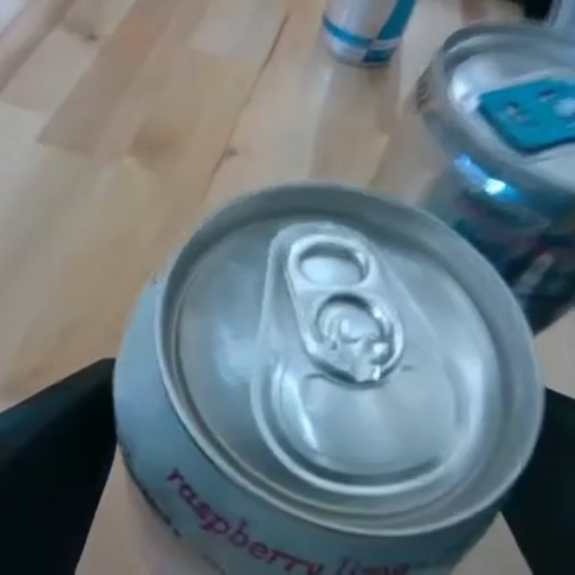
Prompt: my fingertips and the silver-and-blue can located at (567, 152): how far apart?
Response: 2.6 in

